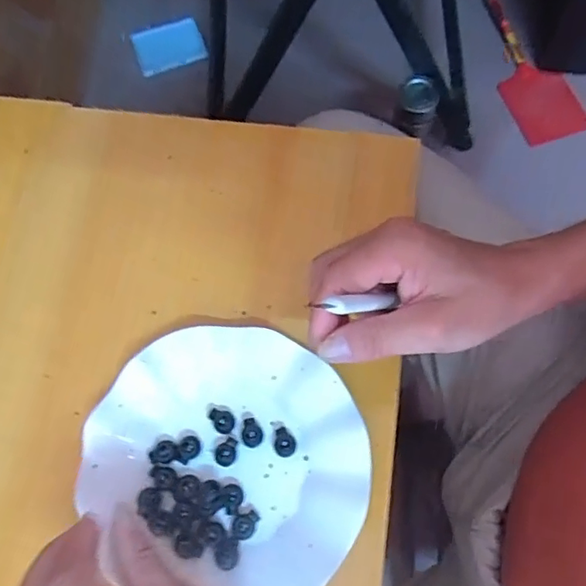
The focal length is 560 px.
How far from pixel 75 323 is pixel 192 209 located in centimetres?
12.4

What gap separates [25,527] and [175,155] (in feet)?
0.961

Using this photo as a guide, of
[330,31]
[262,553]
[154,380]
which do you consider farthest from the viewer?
[330,31]

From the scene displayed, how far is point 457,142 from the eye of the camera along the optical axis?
1.031m

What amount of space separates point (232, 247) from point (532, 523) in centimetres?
28.4

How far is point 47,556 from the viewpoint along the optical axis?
25.3 cm

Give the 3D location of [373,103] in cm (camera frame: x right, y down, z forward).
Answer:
(15.4, -36.2, 109.9)

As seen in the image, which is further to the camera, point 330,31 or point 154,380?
point 330,31

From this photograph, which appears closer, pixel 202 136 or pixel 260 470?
pixel 260 470

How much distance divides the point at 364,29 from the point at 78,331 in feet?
2.859

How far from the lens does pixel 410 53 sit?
33.63 inches

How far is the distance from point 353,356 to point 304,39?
92.1cm

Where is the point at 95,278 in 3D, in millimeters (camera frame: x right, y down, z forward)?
(-151, -11, 431)

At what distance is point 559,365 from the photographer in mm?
459

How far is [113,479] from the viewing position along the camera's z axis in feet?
1.190

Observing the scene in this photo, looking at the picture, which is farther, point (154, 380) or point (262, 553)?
point (154, 380)

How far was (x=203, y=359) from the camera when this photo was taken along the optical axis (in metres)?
0.388

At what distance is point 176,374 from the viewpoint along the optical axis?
1.265ft

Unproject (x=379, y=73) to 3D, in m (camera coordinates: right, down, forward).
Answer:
(0.175, -0.442, 1.160)

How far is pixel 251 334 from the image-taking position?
385 mm

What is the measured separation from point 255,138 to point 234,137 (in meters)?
0.017

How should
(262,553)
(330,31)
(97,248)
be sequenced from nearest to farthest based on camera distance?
(262,553) < (97,248) < (330,31)

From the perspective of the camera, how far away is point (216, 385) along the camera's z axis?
0.388 m
